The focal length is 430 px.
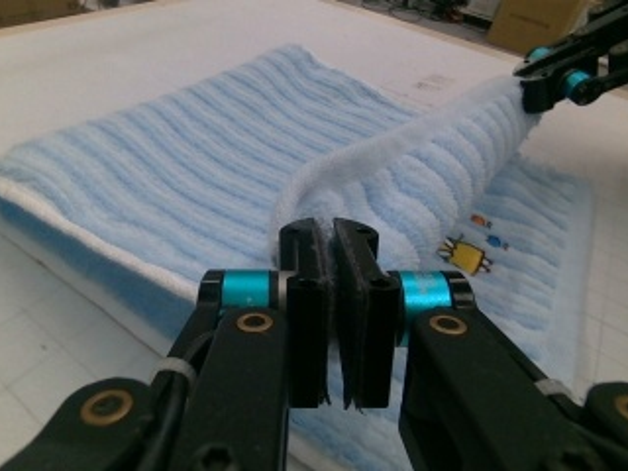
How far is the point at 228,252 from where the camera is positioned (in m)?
0.19

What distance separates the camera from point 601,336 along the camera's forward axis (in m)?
0.20

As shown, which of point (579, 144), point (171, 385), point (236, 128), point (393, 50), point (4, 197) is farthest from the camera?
point (393, 50)

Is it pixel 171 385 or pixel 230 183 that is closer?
pixel 171 385

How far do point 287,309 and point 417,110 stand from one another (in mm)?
286

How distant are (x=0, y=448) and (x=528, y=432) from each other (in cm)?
14.2

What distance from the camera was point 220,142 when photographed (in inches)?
9.69

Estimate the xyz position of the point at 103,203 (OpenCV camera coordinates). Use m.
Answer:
(-0.097, -0.015, 0.188)

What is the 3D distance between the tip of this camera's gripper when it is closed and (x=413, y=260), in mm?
63

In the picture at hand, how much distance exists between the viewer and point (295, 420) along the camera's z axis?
14.0 centimetres

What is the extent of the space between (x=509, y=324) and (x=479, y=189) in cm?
6.5

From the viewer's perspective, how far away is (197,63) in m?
0.35

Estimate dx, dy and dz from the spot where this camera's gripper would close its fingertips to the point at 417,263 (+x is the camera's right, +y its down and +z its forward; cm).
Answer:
(3.8, 0.3, 5.3)

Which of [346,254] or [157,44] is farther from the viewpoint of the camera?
[157,44]

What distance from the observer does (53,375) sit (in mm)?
138

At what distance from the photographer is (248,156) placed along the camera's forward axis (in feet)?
0.80

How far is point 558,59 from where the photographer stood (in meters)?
0.26

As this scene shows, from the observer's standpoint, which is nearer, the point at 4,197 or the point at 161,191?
the point at 4,197

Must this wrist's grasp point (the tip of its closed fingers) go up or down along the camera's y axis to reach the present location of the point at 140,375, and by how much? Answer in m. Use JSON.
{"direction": "down", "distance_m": 0.041}

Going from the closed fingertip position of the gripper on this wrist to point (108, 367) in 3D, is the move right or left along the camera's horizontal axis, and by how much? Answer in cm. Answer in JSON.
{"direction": "left", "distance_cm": 7.3}

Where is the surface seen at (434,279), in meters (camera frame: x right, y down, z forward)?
(0.023, 0.009, 0.084)

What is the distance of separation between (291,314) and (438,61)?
0.44 meters

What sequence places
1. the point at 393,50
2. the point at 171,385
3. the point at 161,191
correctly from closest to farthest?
1. the point at 171,385
2. the point at 161,191
3. the point at 393,50

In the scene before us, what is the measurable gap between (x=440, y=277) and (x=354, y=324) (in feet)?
0.06

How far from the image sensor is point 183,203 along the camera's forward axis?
205 mm

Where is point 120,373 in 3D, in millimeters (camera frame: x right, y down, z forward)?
(-67, 48, 143)
